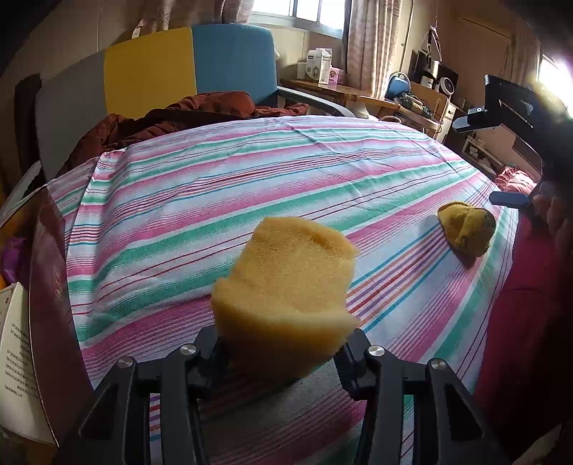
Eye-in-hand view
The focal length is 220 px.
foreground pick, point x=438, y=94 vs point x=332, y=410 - Point x=332, y=410.
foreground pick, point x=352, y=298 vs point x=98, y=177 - Point x=352, y=298.
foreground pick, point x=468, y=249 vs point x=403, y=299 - Point x=403, y=299.
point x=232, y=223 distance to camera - 17.5 centimetres.
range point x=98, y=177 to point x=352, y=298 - 35.2 centimetres.
